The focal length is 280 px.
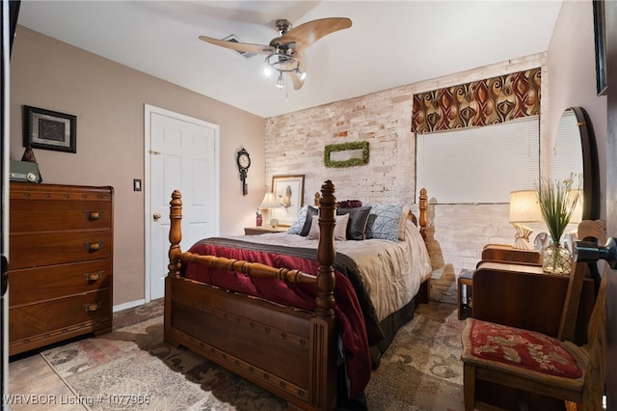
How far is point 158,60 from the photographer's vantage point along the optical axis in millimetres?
2902

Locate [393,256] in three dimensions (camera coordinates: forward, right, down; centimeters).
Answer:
(224, 68, 40)

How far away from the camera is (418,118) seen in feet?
11.0

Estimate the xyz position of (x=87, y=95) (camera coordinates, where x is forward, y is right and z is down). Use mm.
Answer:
(2742, -2162, -1079)

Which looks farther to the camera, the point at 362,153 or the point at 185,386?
the point at 362,153

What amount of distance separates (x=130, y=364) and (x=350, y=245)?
176 centimetres

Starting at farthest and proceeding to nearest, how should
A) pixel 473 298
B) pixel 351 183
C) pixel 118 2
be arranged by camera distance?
1. pixel 351 183
2. pixel 118 2
3. pixel 473 298

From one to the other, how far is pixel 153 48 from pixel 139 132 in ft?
2.99

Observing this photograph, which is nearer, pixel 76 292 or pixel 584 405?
pixel 584 405

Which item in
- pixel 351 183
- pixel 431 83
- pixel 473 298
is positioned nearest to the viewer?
pixel 473 298

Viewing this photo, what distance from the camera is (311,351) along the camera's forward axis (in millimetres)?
1375

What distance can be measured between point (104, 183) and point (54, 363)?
1636 millimetres

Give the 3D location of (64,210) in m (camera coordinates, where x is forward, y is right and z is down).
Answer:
(2.12, -1.85, 0.04)

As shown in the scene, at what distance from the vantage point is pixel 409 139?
3.46 meters

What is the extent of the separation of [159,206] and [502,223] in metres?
3.78

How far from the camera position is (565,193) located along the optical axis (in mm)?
1728

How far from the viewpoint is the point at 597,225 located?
1.13 m

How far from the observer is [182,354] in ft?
6.67

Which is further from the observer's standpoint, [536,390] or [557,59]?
[557,59]

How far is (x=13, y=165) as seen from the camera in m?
2.12

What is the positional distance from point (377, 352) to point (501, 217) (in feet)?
6.60

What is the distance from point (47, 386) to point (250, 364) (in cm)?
121

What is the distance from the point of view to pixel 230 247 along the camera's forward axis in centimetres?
202
